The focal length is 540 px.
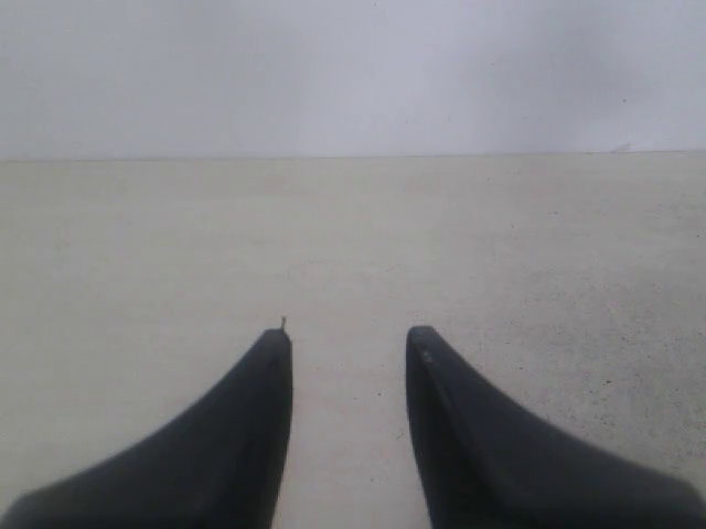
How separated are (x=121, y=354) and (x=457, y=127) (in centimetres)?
37.1

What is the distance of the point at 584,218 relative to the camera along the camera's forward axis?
46.1 cm

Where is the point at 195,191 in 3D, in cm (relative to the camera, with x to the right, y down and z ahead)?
(-14.1, -4.4, 49.4)

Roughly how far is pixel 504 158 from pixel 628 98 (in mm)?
125

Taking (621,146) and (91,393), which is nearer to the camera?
(91,393)

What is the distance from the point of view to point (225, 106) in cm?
51.9

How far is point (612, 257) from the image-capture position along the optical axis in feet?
1.362

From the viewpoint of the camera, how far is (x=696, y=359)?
0.327 m

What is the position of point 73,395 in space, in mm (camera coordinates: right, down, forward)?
(-151, 84, 297)

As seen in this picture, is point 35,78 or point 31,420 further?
point 35,78

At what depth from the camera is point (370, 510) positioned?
0.242 meters

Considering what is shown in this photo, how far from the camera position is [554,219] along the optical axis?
46.1 cm

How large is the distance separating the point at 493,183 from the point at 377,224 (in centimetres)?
13.7

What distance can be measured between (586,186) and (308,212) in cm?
26.2

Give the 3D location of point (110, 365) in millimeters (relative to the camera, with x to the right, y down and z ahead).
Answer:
(-139, 72, 316)

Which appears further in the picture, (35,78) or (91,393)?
(35,78)

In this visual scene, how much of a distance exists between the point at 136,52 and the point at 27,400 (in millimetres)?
321

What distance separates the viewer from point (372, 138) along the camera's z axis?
1.781ft

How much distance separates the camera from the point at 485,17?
483 millimetres

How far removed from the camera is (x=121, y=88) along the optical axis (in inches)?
20.00

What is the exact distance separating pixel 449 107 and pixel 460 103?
1.1 cm
